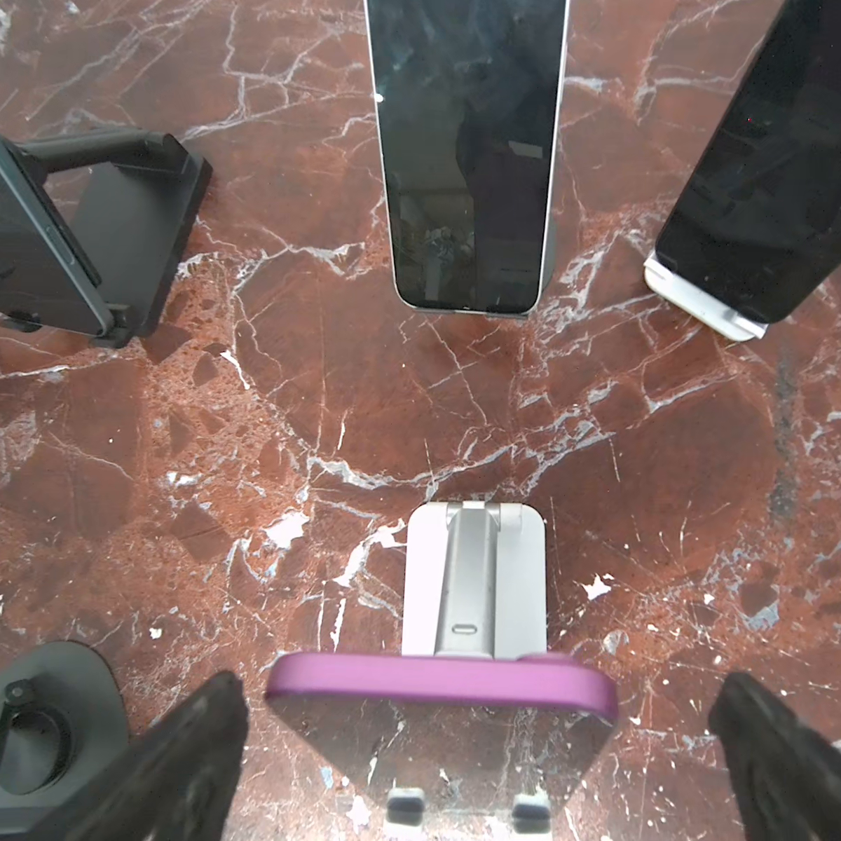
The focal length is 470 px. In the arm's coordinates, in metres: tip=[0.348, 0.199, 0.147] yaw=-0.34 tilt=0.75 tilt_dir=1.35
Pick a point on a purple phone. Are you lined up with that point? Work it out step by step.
Purple phone: at (452, 737)
Spot straight below the gripper: (469, 695)
Gap right in the picture ≈ -0.005 m
Gap up in the picture ≈ -0.011 m
Picture right, in the arm's axes = (cos(yaw), sin(yaw)) = (cos(-0.34), sin(-0.34)) = (0.943, -0.333)
Picture up, in the arm's axes = (-sin(yaw), cos(yaw)) = (0.333, 0.943)
Move = gap right × picture right + gap up × picture up = -0.005 × (0.943, -0.333) + (-0.011) × (0.333, 0.943) = (-0.008, -0.009) m
New position = tip + move = (0.348, 0.199) + (-0.008, -0.009) = (0.340, 0.190) m
Distance to move = √((-0.008)² + (-0.009)²) = 0.012 m
Lined up (within 0.02 m)? 0.012 < 0.02, so yes
